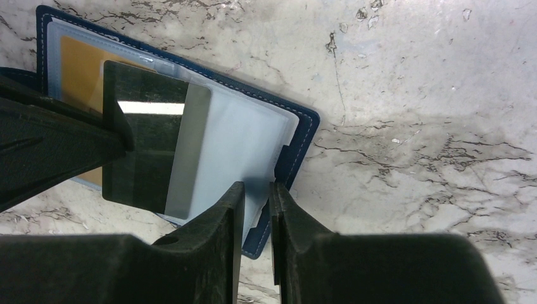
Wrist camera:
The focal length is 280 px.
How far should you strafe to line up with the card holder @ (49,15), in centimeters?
Probably 10.8cm left.
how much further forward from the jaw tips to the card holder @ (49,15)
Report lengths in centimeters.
6.7cm from the fingertips.
